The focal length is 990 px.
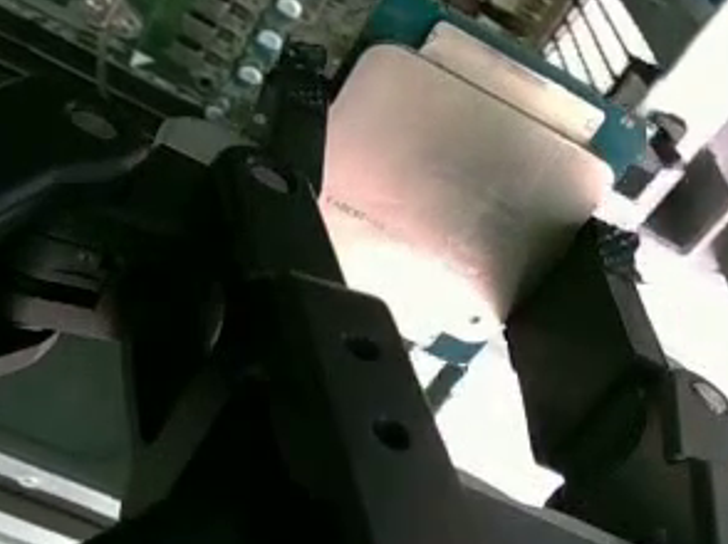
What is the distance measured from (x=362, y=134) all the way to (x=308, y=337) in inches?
2.44

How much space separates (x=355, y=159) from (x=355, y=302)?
53 mm

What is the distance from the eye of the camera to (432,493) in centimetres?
7.5

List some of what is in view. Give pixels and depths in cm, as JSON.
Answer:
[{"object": "cpu", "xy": [456, 194], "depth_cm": 14.5}]

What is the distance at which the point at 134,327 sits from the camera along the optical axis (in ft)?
0.353

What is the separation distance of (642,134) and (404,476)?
8.8cm

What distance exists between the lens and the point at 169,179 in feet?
0.366

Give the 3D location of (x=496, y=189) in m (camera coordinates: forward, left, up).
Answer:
(0.146, -0.020, 0.012)

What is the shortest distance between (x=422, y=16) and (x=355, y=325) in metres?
0.065

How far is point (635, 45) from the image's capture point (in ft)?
0.796

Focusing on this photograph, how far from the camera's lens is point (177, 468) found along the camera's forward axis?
0.290 ft

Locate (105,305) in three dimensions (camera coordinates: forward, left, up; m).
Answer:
(0.106, 0.028, -0.004)

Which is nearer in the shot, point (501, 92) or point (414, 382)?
point (414, 382)

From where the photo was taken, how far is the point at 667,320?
1.409 feet

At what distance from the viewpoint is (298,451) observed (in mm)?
77

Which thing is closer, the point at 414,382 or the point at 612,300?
the point at 414,382

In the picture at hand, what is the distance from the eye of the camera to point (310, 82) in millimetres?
138
